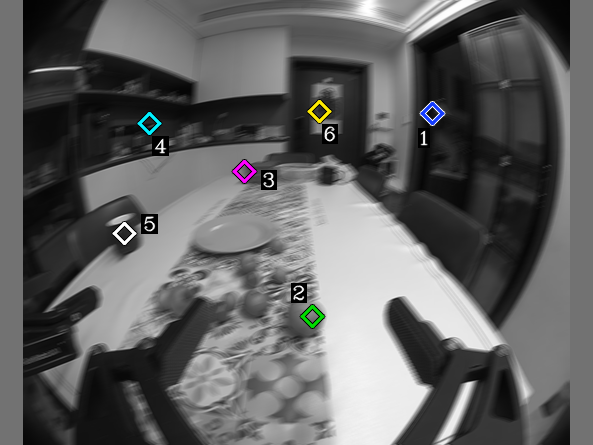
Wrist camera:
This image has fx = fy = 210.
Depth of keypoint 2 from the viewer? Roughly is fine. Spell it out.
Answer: Twenty-four centimetres.
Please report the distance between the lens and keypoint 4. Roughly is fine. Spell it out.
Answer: One hundred forty-five centimetres.
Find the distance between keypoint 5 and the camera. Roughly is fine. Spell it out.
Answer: Thirty-nine centimetres.
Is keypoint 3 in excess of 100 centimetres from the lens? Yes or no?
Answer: Yes.
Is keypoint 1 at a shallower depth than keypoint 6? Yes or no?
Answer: Yes.
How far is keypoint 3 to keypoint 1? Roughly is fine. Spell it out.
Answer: Two hundred three centimetres.
